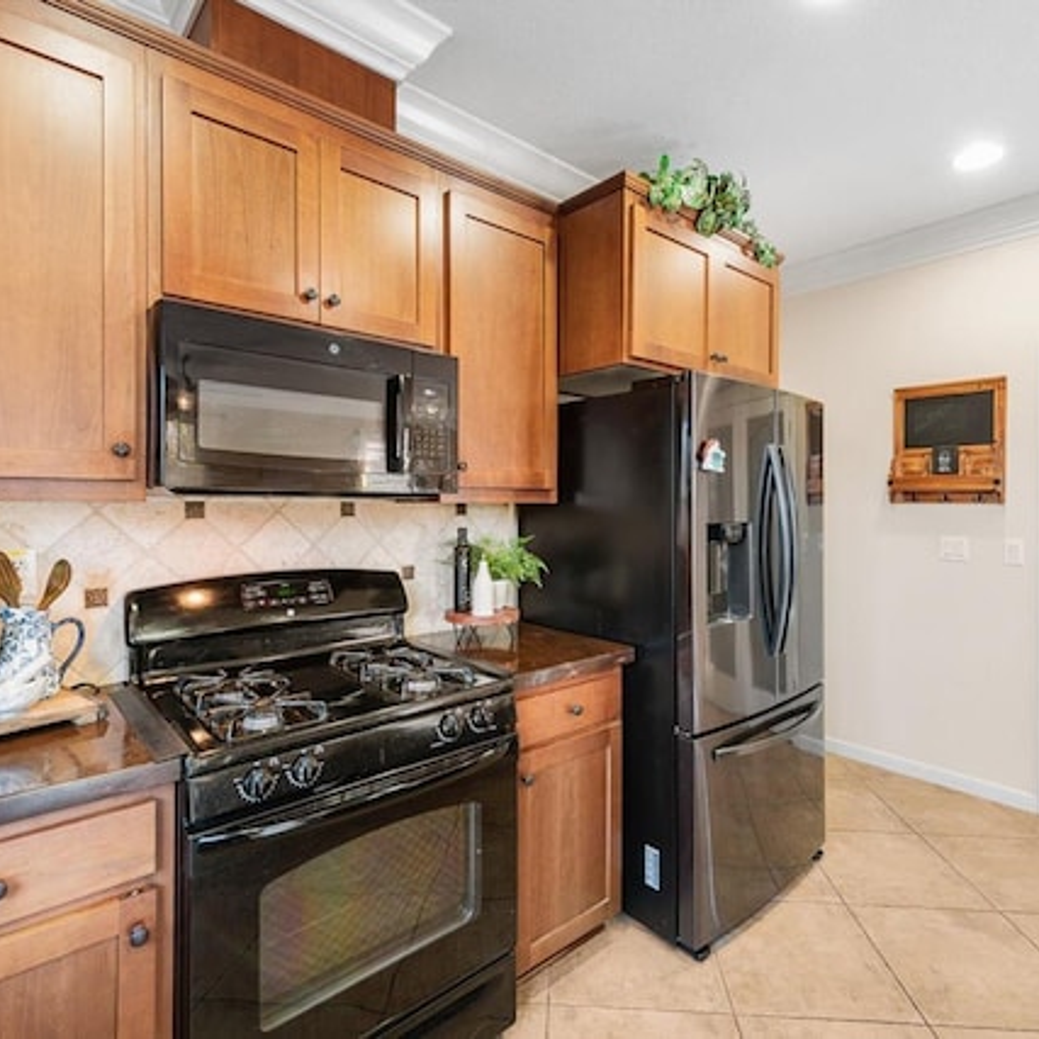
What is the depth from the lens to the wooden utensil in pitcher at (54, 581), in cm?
149.7
